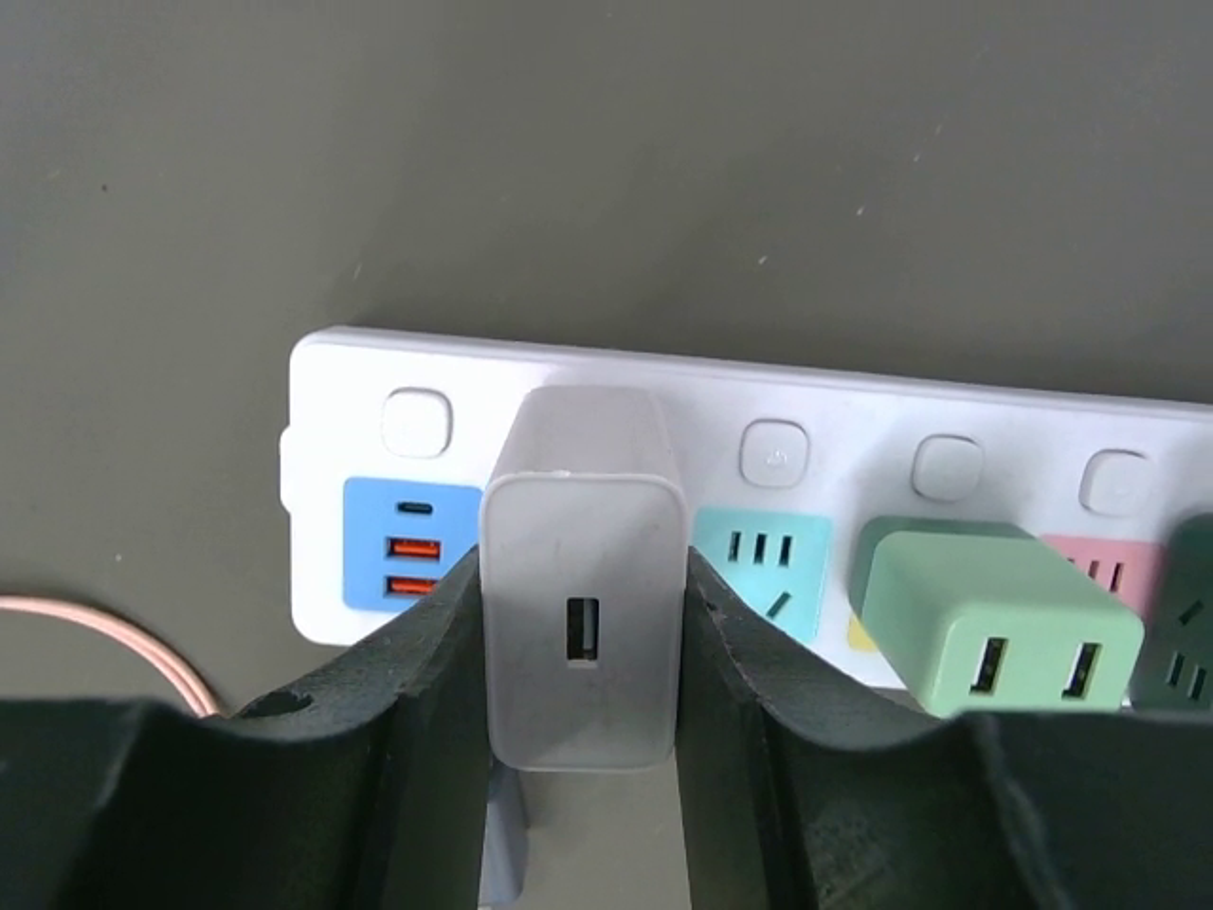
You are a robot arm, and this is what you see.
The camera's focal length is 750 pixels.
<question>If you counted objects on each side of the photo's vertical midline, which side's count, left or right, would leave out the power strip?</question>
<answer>Left</answer>
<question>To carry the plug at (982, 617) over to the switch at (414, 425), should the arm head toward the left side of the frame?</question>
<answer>Yes</answer>
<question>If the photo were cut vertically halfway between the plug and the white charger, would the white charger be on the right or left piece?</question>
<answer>Left</answer>
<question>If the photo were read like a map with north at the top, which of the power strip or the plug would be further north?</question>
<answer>The power strip</answer>
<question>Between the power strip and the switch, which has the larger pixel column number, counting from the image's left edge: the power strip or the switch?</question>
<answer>The power strip</answer>
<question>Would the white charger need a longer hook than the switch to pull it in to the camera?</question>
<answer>No</answer>
